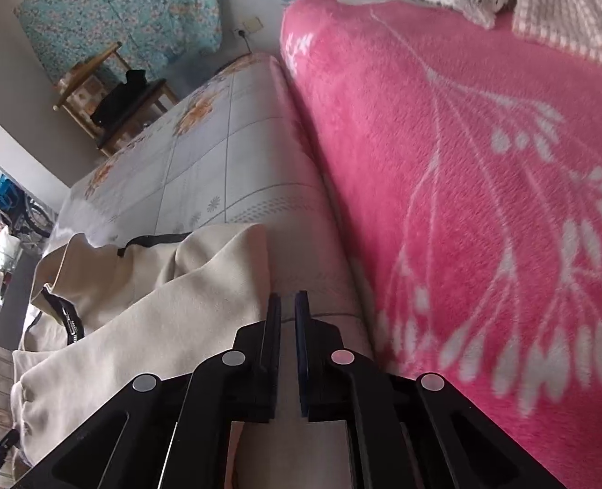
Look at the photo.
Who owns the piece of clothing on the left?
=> The photo can't tell me who owns it.
In three-dimensional space, how far apart are the surface at (51, 177) and the pink blanket near (491, 204)? No need to be exact.
=> 180 centimeters
How much distance separates the camera from the jacket near (169, 298)? No need to be exact.
=> 16 centimeters
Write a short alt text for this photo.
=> A black two-fingered gripper points toward a beige garment and a bright pink blanket in a room.
How far is the pink blanket near (491, 204) from where the picture was taken? No need to be exact.
=> 10 centimeters
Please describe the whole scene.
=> Two dark gripper fingers reach in from the bottom of the view, with a light-colored zippered garment to the left and a pink blanket with a pale plant pattern to the right. Between and behind them is a grayish surface with a grid pattern and orange flowers. In the background, a wooden chair holding a black item stands near a blue floral cloth.
